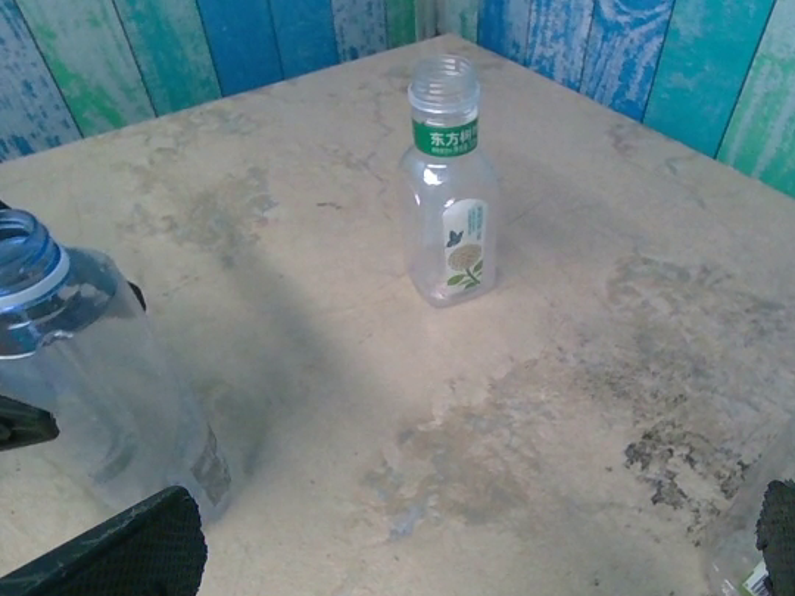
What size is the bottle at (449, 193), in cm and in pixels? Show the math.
Actual size ≈ 16.1 cm
Edges: (443, 56), (455, 301)
Size in pixels = √((455 - 443)² + (301 - 56)²) = 245 px
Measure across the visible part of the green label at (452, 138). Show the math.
Actual size ≈ 3.7 cm
Edges: (413, 140), (476, 137)
Size in pixels = √((476 - 413)² + (140 - 137)²) = 63 px
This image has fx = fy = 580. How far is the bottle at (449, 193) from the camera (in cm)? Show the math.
Depth = focal length · actual size / size in pixels = 580 · 16.1 / 245 = 38.1 cm
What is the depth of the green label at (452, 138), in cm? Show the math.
Depth = focal length · actual size / size in pixels = 580 · 3.7 / 63 = 34.1 cm
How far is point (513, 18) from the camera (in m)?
0.72
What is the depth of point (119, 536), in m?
0.08
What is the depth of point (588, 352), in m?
0.39
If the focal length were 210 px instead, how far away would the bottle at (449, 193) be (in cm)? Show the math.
Depth = focal length · actual size / size in pixels = 210 · 16.1 / 245 = 13.8 cm
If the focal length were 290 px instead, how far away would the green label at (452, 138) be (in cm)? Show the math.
Depth = focal length · actual size / size in pixels = 290 · 3.7 / 63 = 17.0 cm
